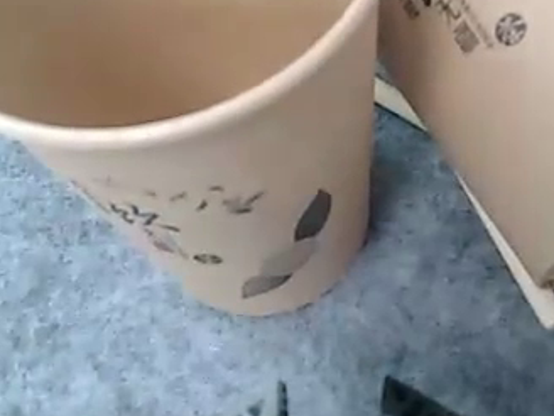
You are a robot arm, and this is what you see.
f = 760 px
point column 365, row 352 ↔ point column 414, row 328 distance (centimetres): 1.2
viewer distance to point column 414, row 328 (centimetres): 16.2
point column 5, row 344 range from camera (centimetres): 17.9
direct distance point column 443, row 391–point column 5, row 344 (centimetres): 9.9
